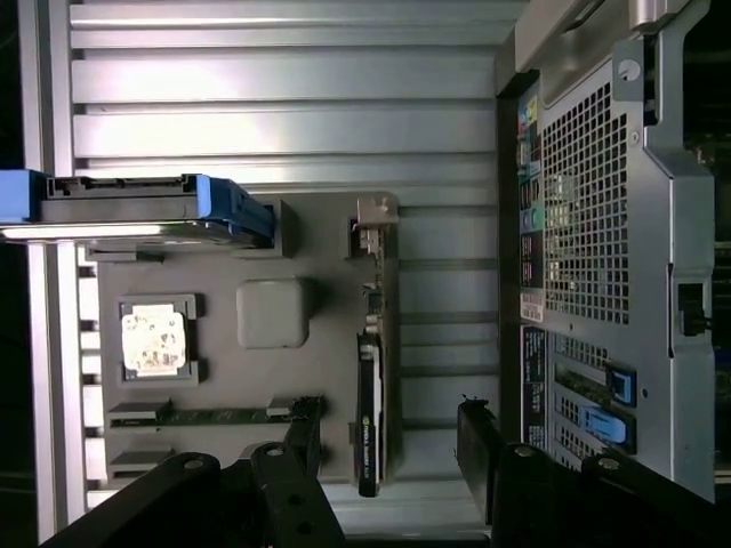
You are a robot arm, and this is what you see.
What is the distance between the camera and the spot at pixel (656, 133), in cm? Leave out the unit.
17.9
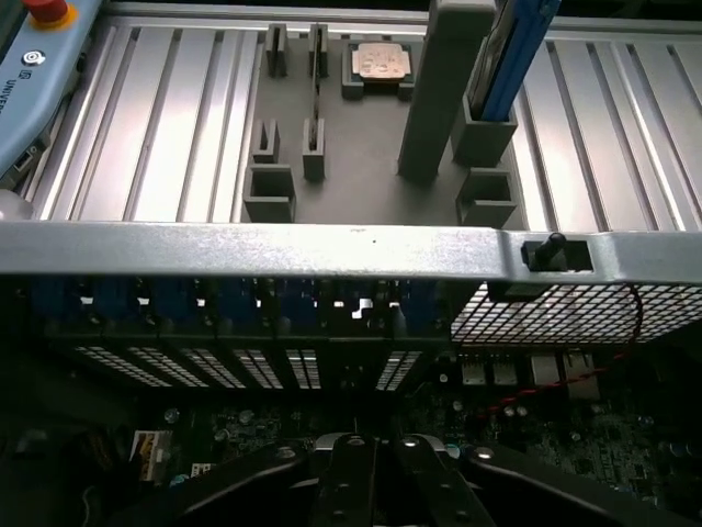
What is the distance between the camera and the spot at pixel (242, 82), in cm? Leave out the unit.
38.1
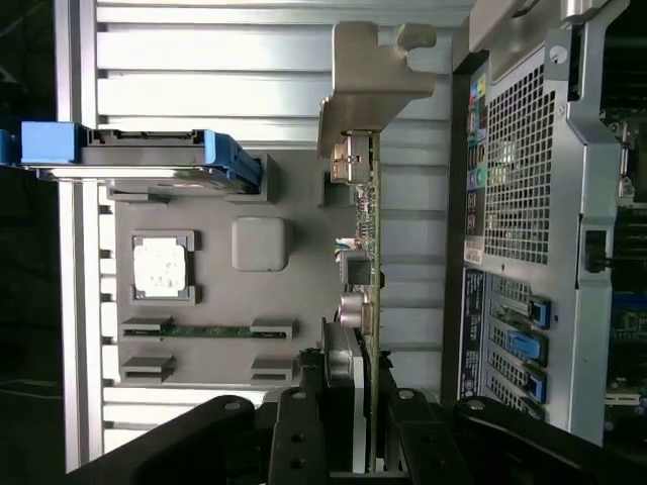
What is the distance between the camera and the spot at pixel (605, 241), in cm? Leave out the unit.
18.3
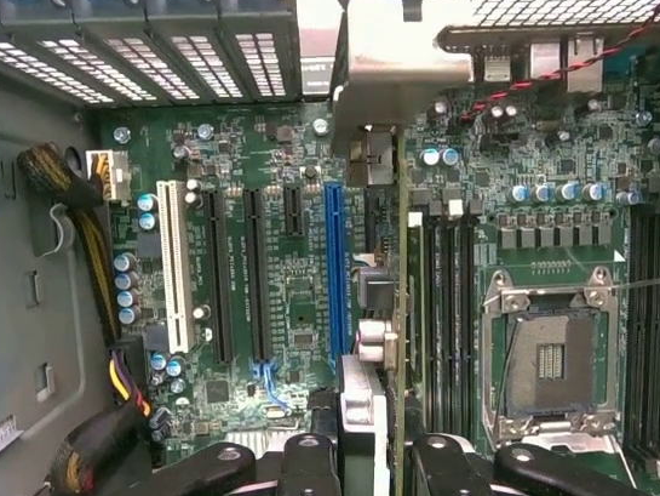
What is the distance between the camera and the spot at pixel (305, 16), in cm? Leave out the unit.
14.3
